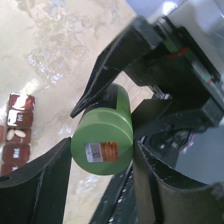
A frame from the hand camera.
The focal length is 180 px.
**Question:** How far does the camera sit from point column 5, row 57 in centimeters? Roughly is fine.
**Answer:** 33 cm

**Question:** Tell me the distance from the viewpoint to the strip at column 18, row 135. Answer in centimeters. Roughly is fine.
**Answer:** 31 cm

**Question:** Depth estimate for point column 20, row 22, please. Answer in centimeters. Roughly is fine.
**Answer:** 36 cm

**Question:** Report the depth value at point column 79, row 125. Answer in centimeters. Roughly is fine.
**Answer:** 14 cm

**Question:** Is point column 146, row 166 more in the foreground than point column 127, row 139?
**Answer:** yes

